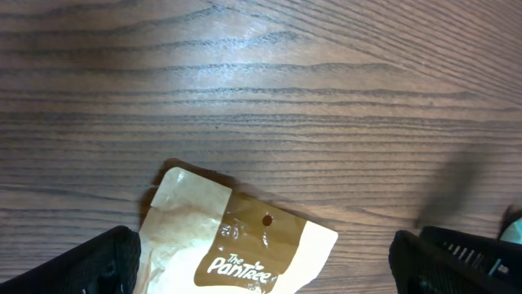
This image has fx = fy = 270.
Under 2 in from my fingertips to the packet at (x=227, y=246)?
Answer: nope
